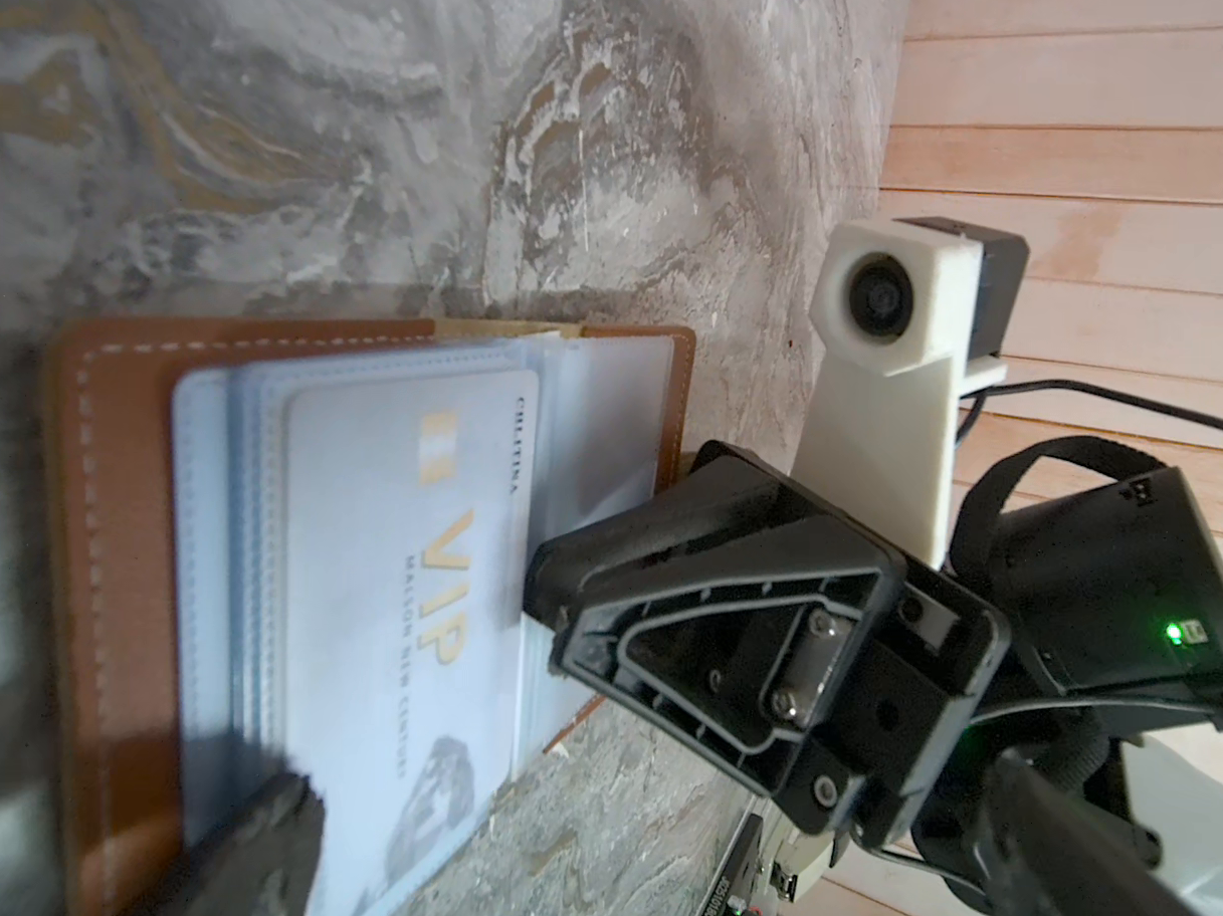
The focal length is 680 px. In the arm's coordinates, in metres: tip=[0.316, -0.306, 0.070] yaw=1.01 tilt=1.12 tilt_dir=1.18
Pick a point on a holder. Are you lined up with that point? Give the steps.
Holder: at (118, 525)
Going straight down, the gripper lands at: (385, 702)
Error right in the picture ~ -0.029 m
Error up in the picture ~ 0.043 m
Picture right, in the arm's axes = (cos(yaw), sin(yaw)) = (cos(1.01), sin(1.01)) = (0.532, 0.847)
Picture up, in the arm's axes = (-sin(yaw), cos(yaw)) = (-0.847, 0.532)
Move = error right * picture right + error up * picture up = -0.029 * (0.532, 0.847) + 0.043 * (-0.847, 0.532) = (-0.052, -0.002) m
Target = tip + move = (0.316, -0.306) + (-0.052, -0.002) = (0.264, -0.308) m
Length of the move = sqrt((-0.052)**2 + (-0.002)**2) = 0.052 m
Lined up (within 0.02 m)? 0.052 >= 0.02, so no
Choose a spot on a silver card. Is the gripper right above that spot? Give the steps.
Silver card: at (379, 576)
Going straight down, the gripper lands at: (385, 702)
Error right in the picture ~ 0.001 m
Error up in the picture ~ 0.022 m
Picture right, in the arm's axes = (cos(yaw), sin(yaw)) = (cos(1.01), sin(1.01)) = (0.532, 0.847)
Picture up, in the arm's axes = (-sin(yaw), cos(yaw)) = (-0.847, 0.532)
Move = error right * picture right + error up * picture up = 0.001 * (0.532, 0.847) + 0.022 * (-0.847, 0.532) = (-0.018, 0.013) m
Target = tip + move = (0.316, -0.306) + (-0.018, 0.013) = (0.298, -0.293) m
Length of the move = sqrt((-0.018)**2 + 0.013**2) = 0.022 m
Lined up (within 0.02 m)? 0.022 >= 0.02, so no
